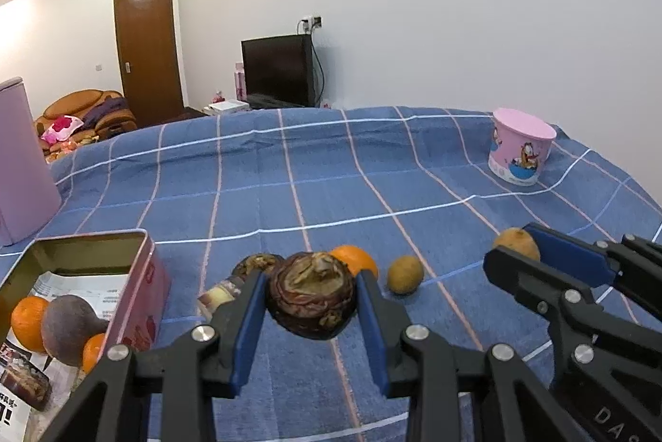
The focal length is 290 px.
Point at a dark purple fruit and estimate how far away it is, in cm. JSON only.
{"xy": [312, 290], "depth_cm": 10.7}
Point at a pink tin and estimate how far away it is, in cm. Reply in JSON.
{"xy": [521, 140], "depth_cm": 29.9}
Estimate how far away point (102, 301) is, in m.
0.186
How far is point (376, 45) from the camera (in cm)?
123.1
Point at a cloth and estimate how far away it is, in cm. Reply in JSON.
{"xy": [386, 182], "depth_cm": 34.1}
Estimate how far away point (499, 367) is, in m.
0.057
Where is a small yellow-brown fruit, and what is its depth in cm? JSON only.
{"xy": [404, 272], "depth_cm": 19.1}
